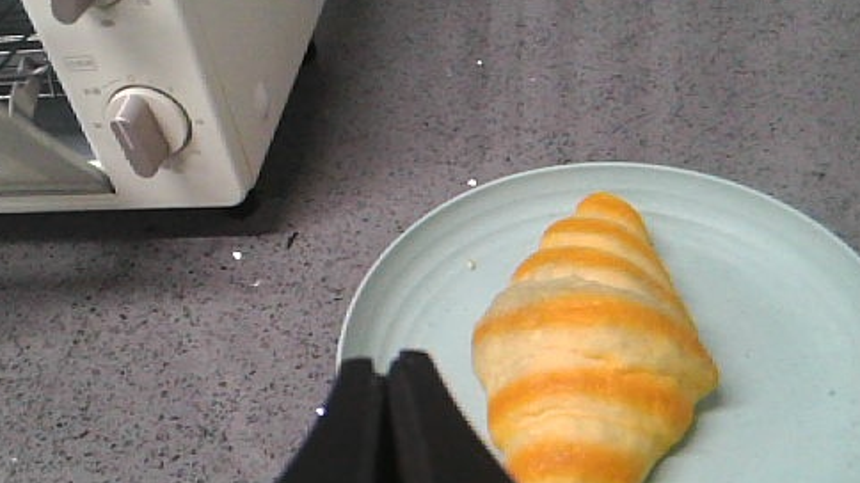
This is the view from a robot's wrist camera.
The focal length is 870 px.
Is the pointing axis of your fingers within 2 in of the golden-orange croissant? No
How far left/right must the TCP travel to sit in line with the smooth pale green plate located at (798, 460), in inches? right: 5.4
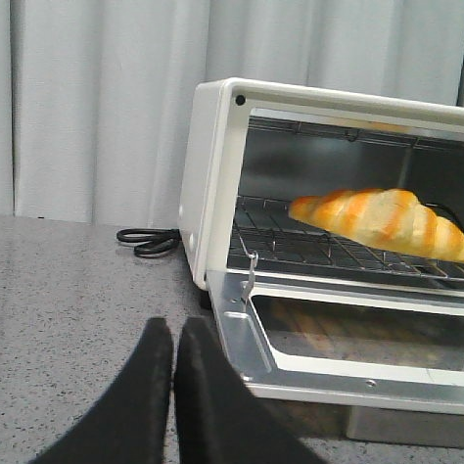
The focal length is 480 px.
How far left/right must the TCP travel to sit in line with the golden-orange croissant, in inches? right: 6.9
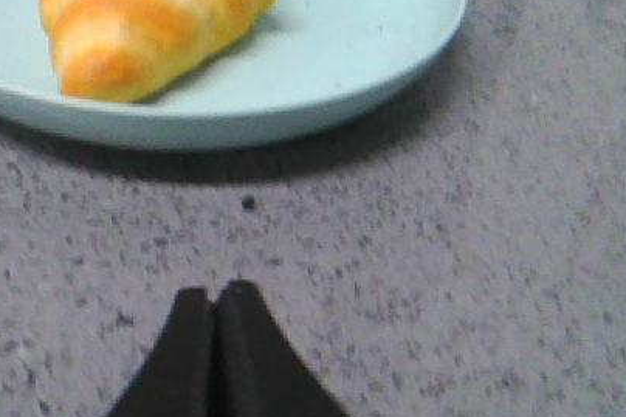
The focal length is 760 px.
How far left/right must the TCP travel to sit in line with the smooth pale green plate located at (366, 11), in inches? right: 2.3
